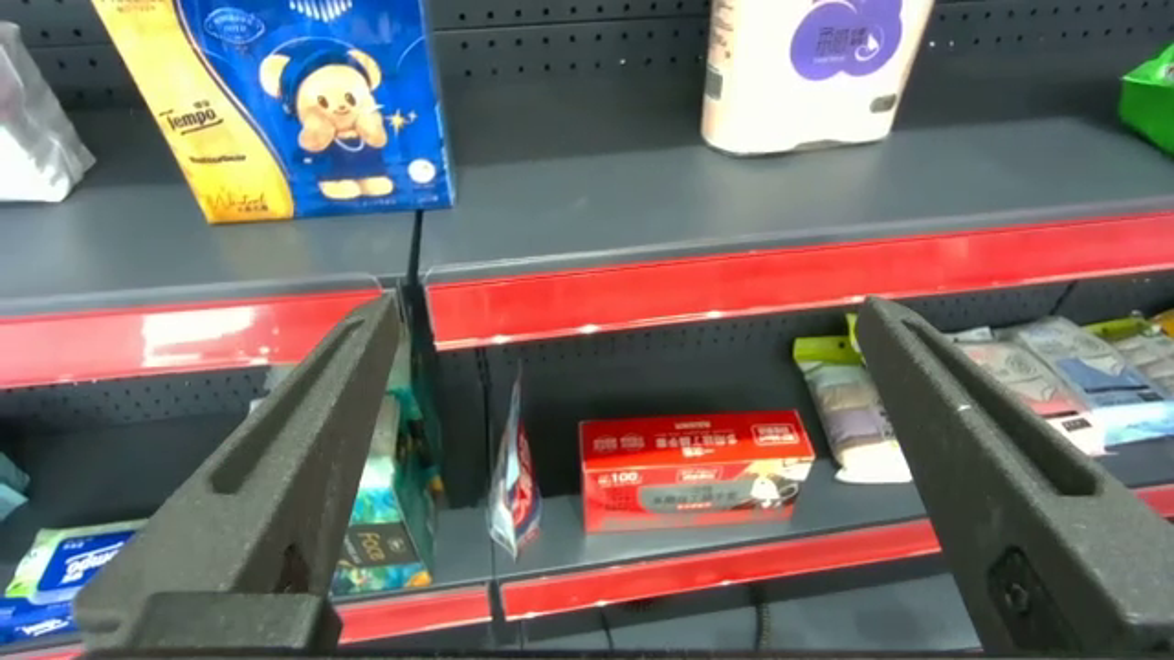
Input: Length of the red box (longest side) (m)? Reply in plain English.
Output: The object referred to as the red box is roughly 0.239 m long.
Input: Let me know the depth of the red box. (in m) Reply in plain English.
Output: Measured from the camera, the red box is 0.620 m away.
